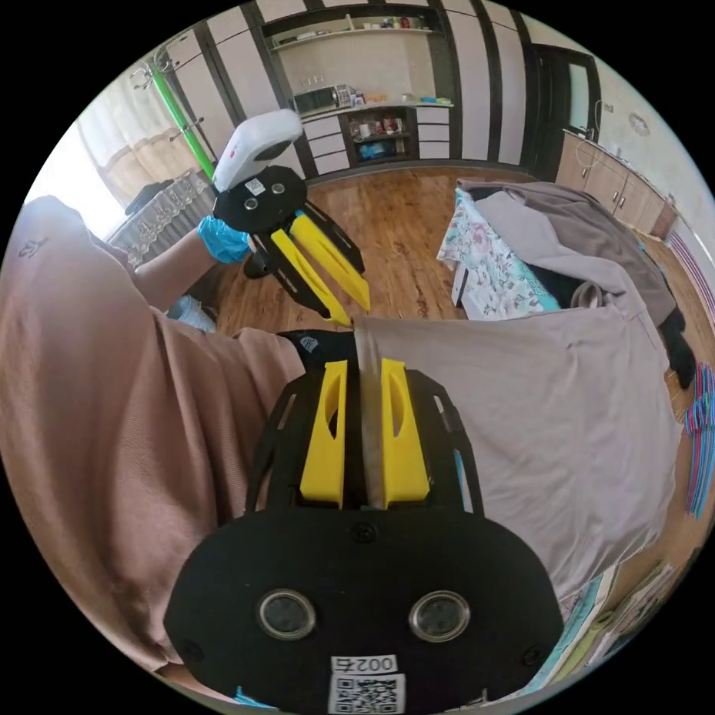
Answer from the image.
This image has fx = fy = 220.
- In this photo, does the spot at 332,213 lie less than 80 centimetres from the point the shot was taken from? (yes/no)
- No
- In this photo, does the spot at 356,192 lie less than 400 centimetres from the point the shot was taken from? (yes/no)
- Yes
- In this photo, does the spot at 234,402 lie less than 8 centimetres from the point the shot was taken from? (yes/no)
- No
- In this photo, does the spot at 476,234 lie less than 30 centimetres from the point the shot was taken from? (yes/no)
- No
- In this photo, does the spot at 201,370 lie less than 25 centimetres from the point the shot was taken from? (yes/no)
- Yes
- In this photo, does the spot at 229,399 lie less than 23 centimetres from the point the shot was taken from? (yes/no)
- Yes
